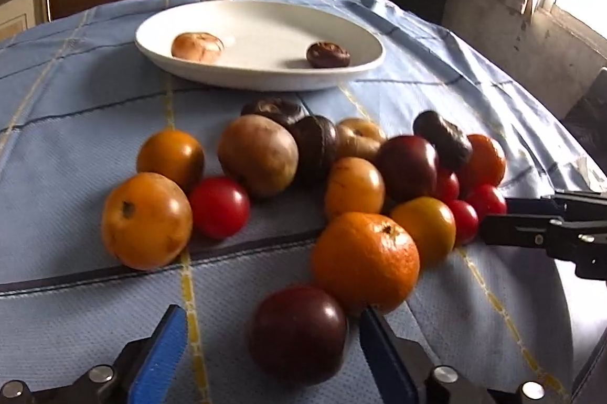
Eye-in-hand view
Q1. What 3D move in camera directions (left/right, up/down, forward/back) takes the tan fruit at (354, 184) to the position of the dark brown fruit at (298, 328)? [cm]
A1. left 3.0 / down 5.4 / back 4.5

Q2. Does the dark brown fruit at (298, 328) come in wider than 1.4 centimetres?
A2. Yes.

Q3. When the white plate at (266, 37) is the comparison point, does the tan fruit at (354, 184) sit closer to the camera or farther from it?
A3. closer

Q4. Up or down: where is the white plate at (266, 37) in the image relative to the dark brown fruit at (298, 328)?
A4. up

